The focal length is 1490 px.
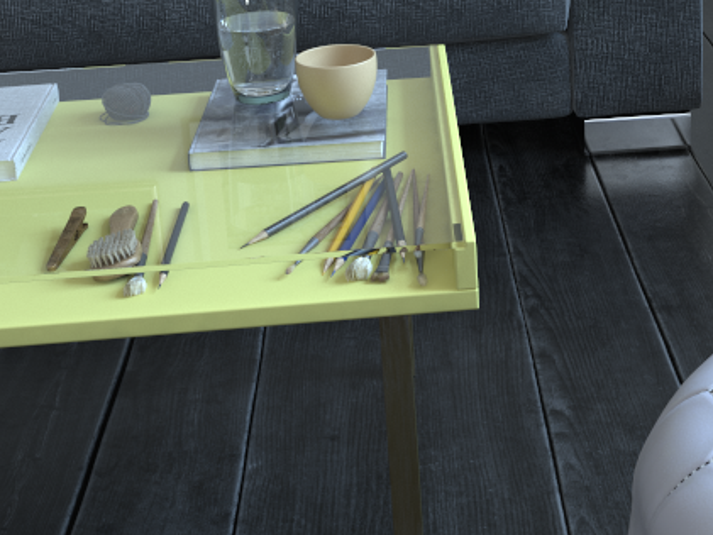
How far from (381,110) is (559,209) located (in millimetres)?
8939

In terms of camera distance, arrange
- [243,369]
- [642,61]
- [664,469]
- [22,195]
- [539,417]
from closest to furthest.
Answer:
[664,469] < [539,417] < [243,369] < [642,61] < [22,195]

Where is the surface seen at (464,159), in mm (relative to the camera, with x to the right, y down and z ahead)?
(186, -183, 2596)

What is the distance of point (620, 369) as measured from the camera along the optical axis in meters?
1.89

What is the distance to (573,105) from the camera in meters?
2.51

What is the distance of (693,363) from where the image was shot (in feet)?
6.16

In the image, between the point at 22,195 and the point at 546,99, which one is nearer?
the point at 546,99

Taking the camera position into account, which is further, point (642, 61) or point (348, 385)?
point (642, 61)

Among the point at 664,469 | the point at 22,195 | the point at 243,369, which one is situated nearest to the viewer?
the point at 664,469

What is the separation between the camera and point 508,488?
66.2 inches

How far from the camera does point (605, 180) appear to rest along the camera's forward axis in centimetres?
245

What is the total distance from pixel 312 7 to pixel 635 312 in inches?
29.5

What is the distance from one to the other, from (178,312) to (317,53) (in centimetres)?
42

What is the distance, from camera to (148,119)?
11.0 m

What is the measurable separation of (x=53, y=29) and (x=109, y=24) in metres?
0.09

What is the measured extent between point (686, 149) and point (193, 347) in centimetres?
97

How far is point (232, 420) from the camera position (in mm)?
1867

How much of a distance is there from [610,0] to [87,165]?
8.79 m

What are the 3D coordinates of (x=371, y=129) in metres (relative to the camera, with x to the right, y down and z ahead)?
(0.11, -1.02, 11.20)

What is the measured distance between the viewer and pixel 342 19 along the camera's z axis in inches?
94.2

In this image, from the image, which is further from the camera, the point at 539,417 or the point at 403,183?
the point at 403,183

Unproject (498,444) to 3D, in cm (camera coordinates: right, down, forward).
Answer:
(16, 20, 176)

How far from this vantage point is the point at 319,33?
2406 mm
